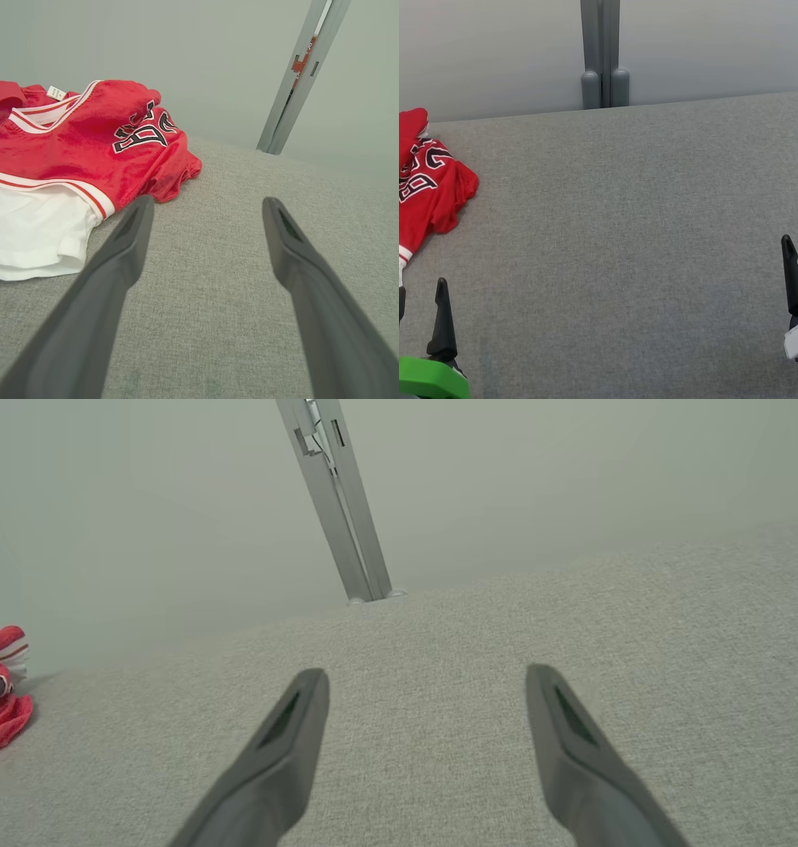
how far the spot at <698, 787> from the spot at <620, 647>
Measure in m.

I get 0.113 m.

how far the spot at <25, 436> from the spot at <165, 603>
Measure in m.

I get 0.302 m.

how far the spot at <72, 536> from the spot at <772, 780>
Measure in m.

I get 0.919 m.

